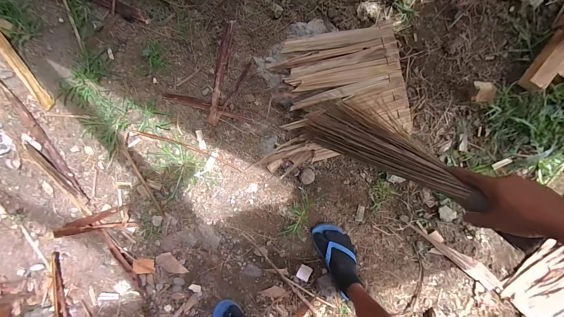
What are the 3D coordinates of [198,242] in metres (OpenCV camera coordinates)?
(-0.297, 0.300, 0.897)

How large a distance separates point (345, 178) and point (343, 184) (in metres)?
0.023

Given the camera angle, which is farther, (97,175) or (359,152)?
(97,175)

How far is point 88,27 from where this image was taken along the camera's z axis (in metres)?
0.821

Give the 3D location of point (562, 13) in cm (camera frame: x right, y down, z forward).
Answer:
(82.3, -42.8, 74.2)

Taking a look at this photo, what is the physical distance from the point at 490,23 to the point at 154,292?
1428 mm

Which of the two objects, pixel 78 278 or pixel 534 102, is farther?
pixel 78 278

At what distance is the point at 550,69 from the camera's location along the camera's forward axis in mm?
719

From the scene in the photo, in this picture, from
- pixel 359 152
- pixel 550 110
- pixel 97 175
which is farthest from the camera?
pixel 97 175

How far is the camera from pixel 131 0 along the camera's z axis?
80.5 cm

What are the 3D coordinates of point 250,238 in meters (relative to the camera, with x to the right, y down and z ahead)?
(-0.108, 0.276, 0.871)

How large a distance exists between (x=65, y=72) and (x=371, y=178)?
107.6 cm

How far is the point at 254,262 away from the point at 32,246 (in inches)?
33.09

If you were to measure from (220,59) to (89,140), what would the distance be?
543mm

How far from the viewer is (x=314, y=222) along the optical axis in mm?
851

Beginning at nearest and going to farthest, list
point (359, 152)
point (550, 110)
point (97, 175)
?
point (359, 152) → point (550, 110) → point (97, 175)

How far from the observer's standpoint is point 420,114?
78.8 cm

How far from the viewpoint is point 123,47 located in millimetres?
818

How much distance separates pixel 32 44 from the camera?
0.860m

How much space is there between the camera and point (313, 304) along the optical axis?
0.880m

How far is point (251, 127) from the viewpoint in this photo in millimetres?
811

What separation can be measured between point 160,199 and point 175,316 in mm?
444

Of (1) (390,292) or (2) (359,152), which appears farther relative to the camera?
(1) (390,292)
